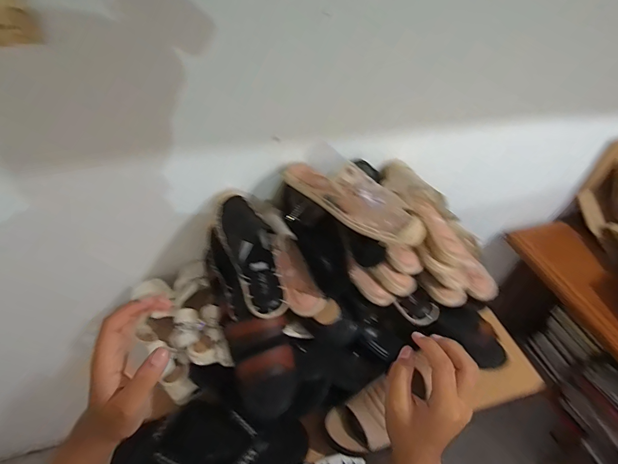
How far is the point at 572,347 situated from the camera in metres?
1.44

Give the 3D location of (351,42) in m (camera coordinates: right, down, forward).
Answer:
(0.068, -0.307, 0.586)

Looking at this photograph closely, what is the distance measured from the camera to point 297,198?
2.165 feet

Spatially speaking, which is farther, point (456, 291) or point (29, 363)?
point (29, 363)

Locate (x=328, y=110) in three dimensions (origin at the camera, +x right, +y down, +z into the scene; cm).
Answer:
(3.6, -22.0, 65.3)

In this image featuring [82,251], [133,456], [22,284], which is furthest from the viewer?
[82,251]

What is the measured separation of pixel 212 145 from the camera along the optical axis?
0.64 meters

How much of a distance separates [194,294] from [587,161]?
1.11 m

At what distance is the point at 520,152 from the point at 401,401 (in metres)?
0.98

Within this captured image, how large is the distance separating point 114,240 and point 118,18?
78.9 cm

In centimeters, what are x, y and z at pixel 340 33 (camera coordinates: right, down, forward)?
(4.9, -31.3, 57.1)

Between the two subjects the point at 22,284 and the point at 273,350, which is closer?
the point at 273,350

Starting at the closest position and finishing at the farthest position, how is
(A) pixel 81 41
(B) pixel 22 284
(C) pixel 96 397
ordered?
(C) pixel 96 397
(A) pixel 81 41
(B) pixel 22 284

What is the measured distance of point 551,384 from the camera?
5.017 ft

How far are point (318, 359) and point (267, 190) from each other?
1.133 feet

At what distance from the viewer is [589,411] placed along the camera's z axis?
1369 mm

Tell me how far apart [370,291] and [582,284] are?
0.77 metres

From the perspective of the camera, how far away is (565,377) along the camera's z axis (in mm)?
1457

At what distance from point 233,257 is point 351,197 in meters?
0.23

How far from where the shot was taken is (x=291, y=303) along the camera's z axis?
23.93 inches

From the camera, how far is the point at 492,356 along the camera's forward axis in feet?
2.58

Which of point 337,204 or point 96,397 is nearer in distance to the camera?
point 96,397

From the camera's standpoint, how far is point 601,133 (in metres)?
0.98
